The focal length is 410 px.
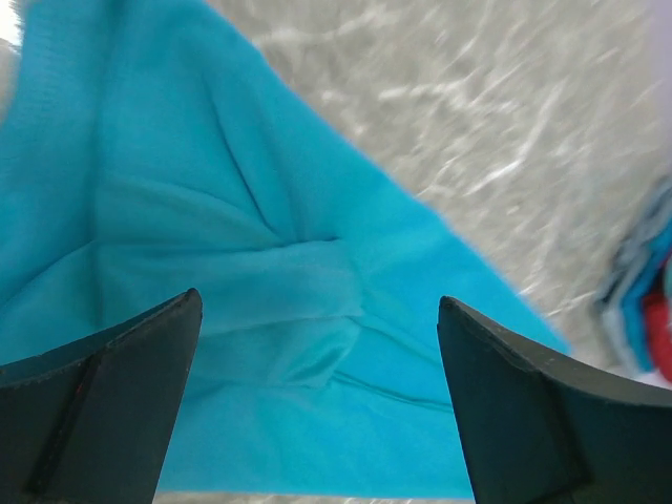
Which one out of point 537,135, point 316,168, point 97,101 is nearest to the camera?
point 97,101

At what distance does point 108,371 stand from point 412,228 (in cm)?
24.3

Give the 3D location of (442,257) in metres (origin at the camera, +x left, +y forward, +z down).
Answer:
(-0.088, 0.334, 0.003)

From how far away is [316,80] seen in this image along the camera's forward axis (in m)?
0.231

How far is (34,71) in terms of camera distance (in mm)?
156

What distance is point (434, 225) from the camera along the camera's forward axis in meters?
0.317

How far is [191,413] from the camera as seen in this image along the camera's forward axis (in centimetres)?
22.7

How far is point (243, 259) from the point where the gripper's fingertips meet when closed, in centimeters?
8.4

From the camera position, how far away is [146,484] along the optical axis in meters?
0.107

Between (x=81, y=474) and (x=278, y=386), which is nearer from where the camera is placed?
(x=81, y=474)

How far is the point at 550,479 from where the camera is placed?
0.238 feet

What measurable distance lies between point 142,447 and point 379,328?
0.221 meters

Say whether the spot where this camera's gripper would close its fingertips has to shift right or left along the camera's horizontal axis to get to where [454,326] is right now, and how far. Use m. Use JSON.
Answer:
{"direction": "right", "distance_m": 0.043}

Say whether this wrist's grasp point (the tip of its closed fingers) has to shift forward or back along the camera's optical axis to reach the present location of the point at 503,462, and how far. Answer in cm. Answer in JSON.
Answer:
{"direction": "back", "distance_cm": 5.9}

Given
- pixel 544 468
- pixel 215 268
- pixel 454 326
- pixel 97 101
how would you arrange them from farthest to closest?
pixel 215 268 > pixel 97 101 > pixel 454 326 > pixel 544 468

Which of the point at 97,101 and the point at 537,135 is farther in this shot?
the point at 537,135

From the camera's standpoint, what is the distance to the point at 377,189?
27.2cm

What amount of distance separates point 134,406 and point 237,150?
5.45 inches

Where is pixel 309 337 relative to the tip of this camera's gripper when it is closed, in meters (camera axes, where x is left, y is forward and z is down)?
(0.010, 0.108, 0.034)

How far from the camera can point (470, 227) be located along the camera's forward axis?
0.354 metres

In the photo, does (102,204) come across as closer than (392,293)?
Yes

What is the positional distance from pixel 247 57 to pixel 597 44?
1.247 feet

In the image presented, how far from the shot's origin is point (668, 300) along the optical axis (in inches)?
20.54

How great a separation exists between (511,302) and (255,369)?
297mm

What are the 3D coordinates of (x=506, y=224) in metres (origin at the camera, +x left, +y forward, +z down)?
(-0.162, 0.385, -0.029)

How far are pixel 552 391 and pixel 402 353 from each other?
273 mm

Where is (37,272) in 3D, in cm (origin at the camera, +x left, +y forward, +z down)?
(12.6, 17.2, 0.8)
